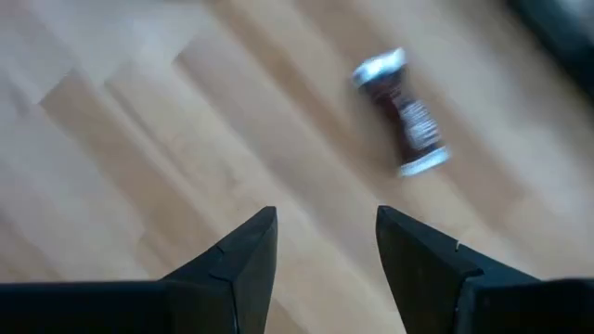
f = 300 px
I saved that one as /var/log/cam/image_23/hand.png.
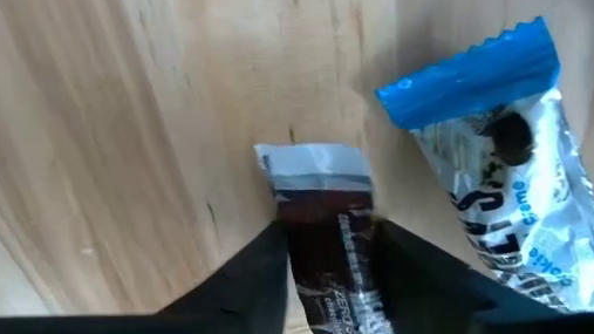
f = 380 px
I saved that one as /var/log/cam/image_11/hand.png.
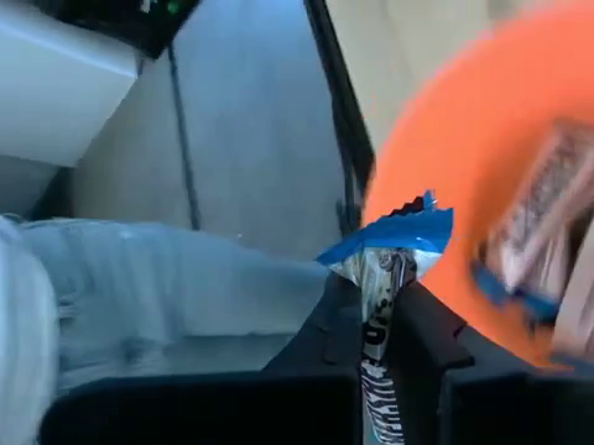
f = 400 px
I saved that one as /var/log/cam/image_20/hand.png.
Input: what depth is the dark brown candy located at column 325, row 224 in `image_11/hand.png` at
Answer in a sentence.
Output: The camera is separated from the dark brown candy located at column 325, row 224 in `image_11/hand.png` by 9.2 centimetres.
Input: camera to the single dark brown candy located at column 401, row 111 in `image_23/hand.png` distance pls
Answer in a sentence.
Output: The range from the camera to the single dark brown candy located at column 401, row 111 in `image_23/hand.png` is 19.7 centimetres.
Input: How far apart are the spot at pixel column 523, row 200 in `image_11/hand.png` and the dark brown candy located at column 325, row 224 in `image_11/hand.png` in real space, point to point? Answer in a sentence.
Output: Measured point to point, the spot at pixel column 523, row 200 in `image_11/hand.png` and the dark brown candy located at column 325, row 224 in `image_11/hand.png` are 4.3 centimetres apart.
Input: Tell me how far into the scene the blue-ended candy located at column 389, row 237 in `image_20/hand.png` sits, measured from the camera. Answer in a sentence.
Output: The blue-ended candy located at column 389, row 237 in `image_20/hand.png` lies at roughly 9.3 centimetres from the camera.
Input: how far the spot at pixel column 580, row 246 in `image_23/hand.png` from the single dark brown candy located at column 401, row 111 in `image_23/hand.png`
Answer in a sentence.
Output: Going straight from the spot at pixel column 580, row 246 in `image_23/hand.png` to the single dark brown candy located at column 401, row 111 in `image_23/hand.png` covers 16.1 centimetres.
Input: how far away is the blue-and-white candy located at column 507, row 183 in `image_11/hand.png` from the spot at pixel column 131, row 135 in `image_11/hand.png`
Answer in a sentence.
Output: The actual distance between the spot at pixel column 131, row 135 in `image_11/hand.png` and the blue-and-white candy located at column 507, row 183 in `image_11/hand.png` is close to 8.6 centimetres.
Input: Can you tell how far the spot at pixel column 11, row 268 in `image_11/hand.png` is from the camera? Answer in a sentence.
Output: The distance between the lens and the spot at pixel column 11, row 268 in `image_11/hand.png` is 12.1 centimetres.
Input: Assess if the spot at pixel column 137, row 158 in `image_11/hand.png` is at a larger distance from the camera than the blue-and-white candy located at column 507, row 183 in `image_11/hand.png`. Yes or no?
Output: yes
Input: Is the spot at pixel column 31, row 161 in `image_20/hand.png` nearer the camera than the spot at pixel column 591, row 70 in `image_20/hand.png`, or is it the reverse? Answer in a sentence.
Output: From the camera's viewpoint, the closer of the spot at pixel column 31, row 161 in `image_20/hand.png` and the spot at pixel column 591, row 70 in `image_20/hand.png` is the spot at pixel column 591, row 70 in `image_20/hand.png`.
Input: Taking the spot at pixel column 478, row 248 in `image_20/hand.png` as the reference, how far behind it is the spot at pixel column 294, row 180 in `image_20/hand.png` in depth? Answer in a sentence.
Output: The spot at pixel column 294, row 180 in `image_20/hand.png` sits deeper in the scene than the spot at pixel column 478, row 248 in `image_20/hand.png`, by 142.7 centimetres.
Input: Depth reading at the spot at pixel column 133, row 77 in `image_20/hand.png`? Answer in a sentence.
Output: Measured from the camera, the spot at pixel column 133, row 77 in `image_20/hand.png` is 280.0 centimetres away.
